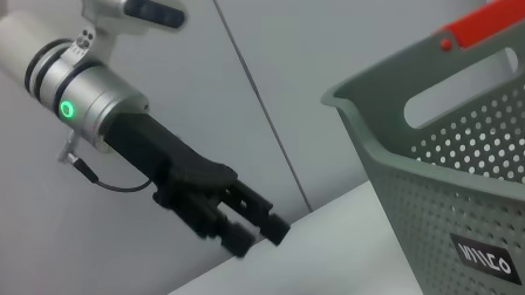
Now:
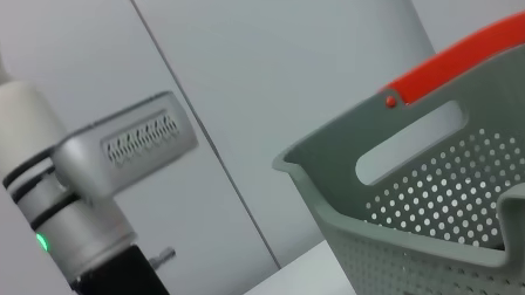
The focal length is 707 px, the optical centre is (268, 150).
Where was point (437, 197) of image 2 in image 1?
[484, 145]
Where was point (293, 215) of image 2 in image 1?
[329, 160]
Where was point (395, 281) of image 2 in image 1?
[442, 222]
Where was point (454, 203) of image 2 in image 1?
[501, 153]
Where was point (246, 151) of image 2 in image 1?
[287, 92]
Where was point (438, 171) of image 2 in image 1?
[488, 119]
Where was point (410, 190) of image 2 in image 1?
[458, 136]
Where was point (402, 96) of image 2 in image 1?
[458, 40]
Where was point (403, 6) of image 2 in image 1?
out of view
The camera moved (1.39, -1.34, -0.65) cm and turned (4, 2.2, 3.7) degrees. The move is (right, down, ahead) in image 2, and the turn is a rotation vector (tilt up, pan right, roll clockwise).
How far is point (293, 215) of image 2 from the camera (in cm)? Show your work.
Same point in image 1: (329, 160)
Lens distortion: small
With the camera's turn undone = (329, 160) rotated by (-4, -2.2, -3.7) degrees = (304, 206)
Disparity in x = 304 - 293 = 11 px
Pixels from centre = 304 - 268 = 36 px
Depth = (focal length * move right - pixels from centre * move ahead) / disparity = (707 * 1.39 - 36 * (-0.65)) / 11 = (982.73 - (-23.4)) / 11 = 1006.13 / 11 = 91.5 cm
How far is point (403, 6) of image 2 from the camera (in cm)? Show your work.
Same point in image 1: out of view, so can't triangulate
Estimated depth ≈ 95.7 cm
